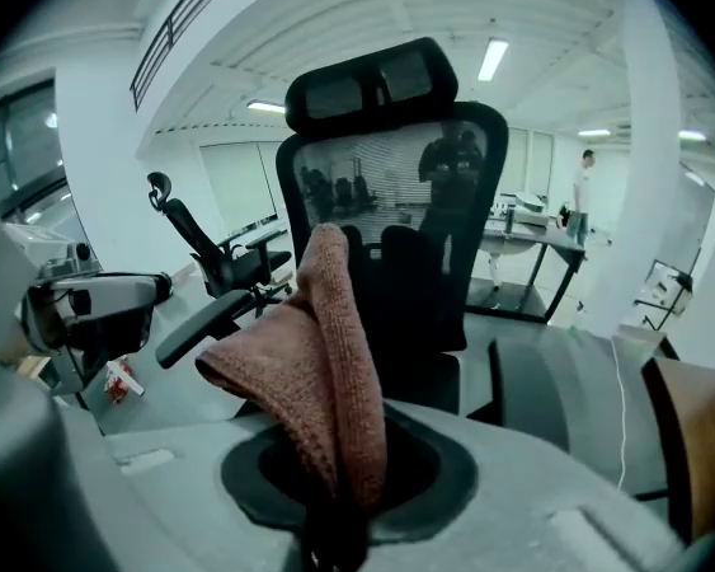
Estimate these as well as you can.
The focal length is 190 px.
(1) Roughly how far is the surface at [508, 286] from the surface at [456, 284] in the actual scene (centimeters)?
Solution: It comes to 137.8 cm.
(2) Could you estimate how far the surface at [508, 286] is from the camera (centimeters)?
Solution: That's 131.0 cm.
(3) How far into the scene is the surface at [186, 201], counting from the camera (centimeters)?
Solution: I'd say 267.6 cm.
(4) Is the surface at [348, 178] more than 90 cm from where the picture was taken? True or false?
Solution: false
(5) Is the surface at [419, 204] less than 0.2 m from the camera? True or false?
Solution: false
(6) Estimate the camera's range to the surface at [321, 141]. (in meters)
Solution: Around 0.392 m.
